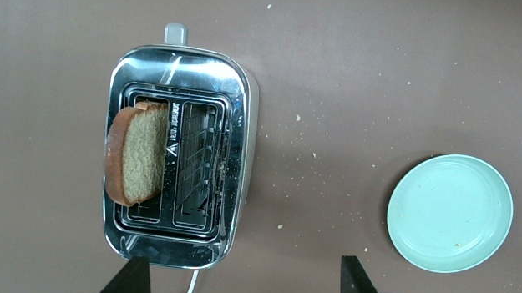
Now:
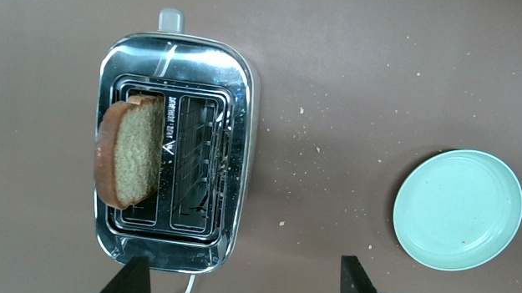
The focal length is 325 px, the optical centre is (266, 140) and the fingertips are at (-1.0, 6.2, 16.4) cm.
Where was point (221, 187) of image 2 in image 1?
[220, 187]
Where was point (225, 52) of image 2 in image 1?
[224, 62]
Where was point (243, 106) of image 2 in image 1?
[241, 111]
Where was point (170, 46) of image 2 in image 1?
[175, 57]
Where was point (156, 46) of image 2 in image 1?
[162, 57]
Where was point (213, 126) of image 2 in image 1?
[214, 131]
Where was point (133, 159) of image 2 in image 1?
[139, 160]
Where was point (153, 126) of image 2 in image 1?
[158, 130]
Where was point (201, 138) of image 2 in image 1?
[203, 143]
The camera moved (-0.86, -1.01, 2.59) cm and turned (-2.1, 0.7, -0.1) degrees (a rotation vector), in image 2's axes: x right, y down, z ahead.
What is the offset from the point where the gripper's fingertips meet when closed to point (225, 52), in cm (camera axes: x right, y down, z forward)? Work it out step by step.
Match in image 1: (224, 62)
Lens distortion: small
Without the rotation = (224, 62) rotated by (2.1, -0.7, 0.1) degrees = (220, 49)
Disparity in x = 220 - 225 = -5 px, too small to triangulate
Depth ≈ 30.0 cm
Right of the camera = (x - centre x) · depth / focal length = (225 - 266) · 30.0 / 325 = -3.8 cm
Down from the camera = (y - centre y) · depth / focal length = (52 - 140) · 30.0 / 325 = -8.1 cm
From the fingertips = (right, down, depth) - fingertips = (-3.8, -8.1, 30.0) - (-1.0, 6.2, 16.4) = (-2.8, -14.3, 13.6) cm
Is that point where the fingertips would close? no
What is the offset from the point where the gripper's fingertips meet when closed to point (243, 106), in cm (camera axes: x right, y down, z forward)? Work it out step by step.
Match in image 1: (241, 111)
Lens distortion: small
Without the rotation = (241, 111) rotated by (2.1, -0.7, 0.1) degrees = (237, 99)
Disparity in y = 99 - 106 = -7 px, too small to triangulate
Depth ≈ 31.0 cm
Right of the camera = (x - centre x) · depth / focal length = (243 - 266) · 31.0 / 325 = -2.2 cm
Down from the camera = (y - centre y) · depth / focal length = (106 - 140) · 31.0 / 325 = -3.2 cm
From the fingertips = (right, down, depth) - fingertips = (-2.2, -3.2, 31.0) - (-1.0, 6.2, 16.4) = (-1.2, -9.4, 14.6) cm
Is that point where the fingertips would close? no
